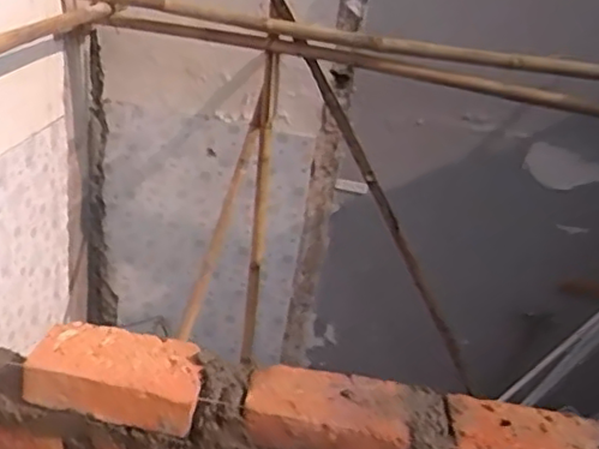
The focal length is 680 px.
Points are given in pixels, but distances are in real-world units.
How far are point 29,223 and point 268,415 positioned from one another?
235.3cm

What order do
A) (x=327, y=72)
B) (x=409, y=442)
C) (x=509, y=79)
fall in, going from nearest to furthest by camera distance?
(x=409, y=442), (x=509, y=79), (x=327, y=72)

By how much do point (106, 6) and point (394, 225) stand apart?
1.399 meters

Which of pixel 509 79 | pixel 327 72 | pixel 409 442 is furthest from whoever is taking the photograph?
pixel 327 72

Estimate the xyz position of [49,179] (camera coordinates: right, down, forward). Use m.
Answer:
(-1.003, -0.179, 2.737)

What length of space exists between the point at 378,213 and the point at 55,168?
1336 mm

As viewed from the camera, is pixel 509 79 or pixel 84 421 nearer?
pixel 84 421

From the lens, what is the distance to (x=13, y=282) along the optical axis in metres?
2.623

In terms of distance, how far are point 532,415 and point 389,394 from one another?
134mm

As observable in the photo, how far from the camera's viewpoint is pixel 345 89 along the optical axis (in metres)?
2.760

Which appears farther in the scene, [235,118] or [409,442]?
[235,118]

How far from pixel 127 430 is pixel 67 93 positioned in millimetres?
2438

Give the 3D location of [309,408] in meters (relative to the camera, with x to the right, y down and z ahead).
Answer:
(0.008, 0.164, 0.599)

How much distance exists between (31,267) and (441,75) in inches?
70.20

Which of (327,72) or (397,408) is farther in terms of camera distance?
(327,72)

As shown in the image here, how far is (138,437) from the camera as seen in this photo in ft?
1.974

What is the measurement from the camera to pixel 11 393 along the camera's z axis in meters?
0.602

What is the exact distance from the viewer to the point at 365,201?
293.3 cm

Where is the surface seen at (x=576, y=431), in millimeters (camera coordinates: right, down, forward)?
(253, 190, 623)

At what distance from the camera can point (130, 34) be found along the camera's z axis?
275.6 cm

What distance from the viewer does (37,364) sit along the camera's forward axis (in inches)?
23.11

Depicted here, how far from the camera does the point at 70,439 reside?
61.2cm

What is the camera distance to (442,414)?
615mm
